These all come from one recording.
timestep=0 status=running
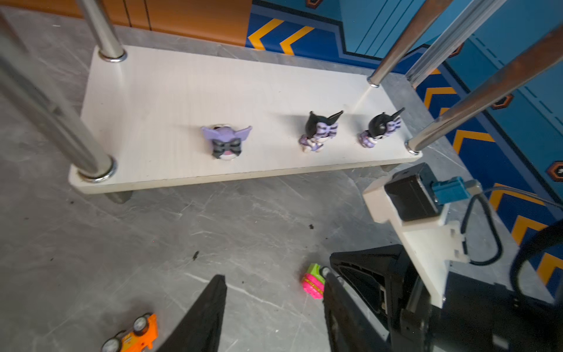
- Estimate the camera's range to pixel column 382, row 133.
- 28.6 cm
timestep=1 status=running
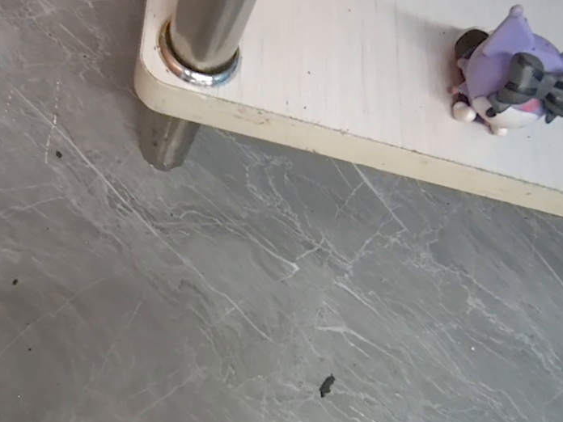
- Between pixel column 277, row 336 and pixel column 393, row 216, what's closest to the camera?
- pixel column 277, row 336
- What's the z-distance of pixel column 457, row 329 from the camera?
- 28.1 cm
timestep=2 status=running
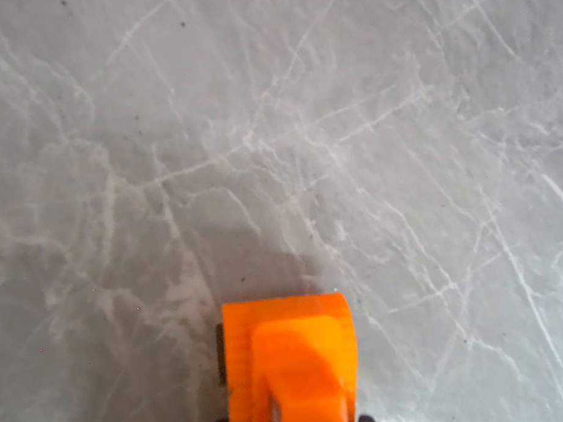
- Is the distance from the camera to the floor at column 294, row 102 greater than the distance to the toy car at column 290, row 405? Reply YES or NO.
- YES
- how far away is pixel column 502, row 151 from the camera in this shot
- 12.3 cm
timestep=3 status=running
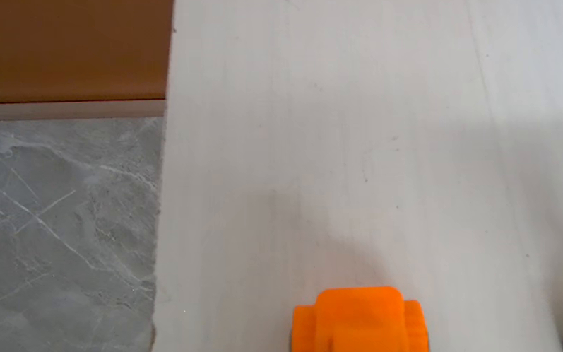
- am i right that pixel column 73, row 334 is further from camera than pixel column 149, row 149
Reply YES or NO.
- NO
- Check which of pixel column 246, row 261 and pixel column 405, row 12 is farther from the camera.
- pixel column 405, row 12
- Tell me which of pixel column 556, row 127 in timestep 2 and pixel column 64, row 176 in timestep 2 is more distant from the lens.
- pixel column 556, row 127 in timestep 2
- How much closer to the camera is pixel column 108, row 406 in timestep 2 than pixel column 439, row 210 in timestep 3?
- 2.7 cm
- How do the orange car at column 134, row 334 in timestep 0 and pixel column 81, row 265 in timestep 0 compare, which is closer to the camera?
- the orange car at column 134, row 334 in timestep 0
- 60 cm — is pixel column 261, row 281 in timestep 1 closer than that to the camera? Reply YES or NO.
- YES
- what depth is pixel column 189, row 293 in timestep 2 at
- 10.1 cm
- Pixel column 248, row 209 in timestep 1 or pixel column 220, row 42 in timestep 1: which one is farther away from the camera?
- pixel column 248, row 209 in timestep 1
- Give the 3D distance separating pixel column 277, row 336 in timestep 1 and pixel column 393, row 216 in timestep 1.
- 9.4 cm
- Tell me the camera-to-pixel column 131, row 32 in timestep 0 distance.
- 37.4 cm
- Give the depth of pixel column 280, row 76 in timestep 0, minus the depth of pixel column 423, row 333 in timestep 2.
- 22.5 cm
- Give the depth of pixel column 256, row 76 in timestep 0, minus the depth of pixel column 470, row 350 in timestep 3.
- 21.3 cm
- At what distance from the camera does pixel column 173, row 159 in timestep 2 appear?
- 10.1 cm
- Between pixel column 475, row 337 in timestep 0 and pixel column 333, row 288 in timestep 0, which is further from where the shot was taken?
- pixel column 475, row 337 in timestep 0
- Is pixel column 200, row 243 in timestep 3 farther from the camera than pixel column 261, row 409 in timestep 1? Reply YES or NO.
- NO
